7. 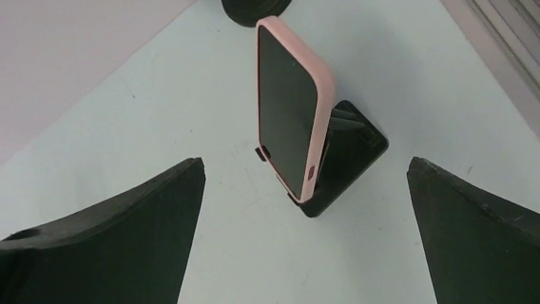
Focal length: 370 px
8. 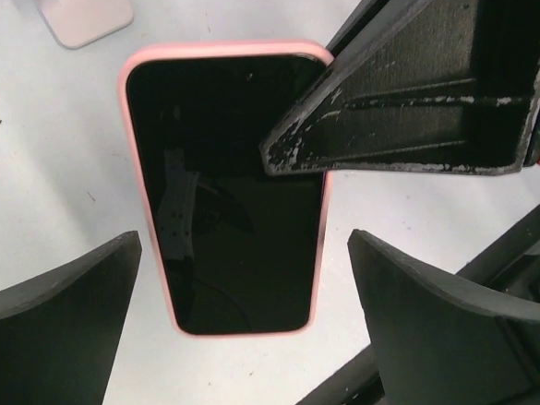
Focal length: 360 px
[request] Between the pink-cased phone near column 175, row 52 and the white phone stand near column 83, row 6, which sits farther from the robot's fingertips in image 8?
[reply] The white phone stand
